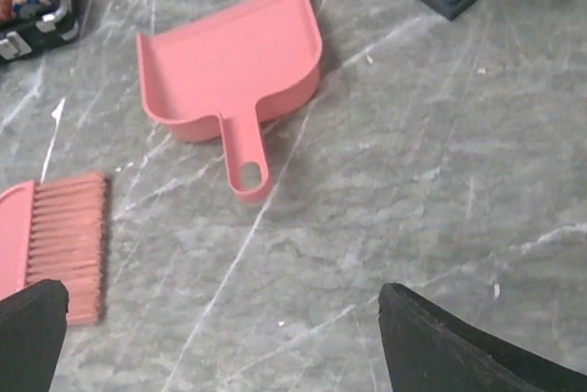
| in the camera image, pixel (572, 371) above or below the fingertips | below |
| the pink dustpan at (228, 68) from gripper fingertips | 12.3 in |
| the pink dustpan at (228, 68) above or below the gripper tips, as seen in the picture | above |
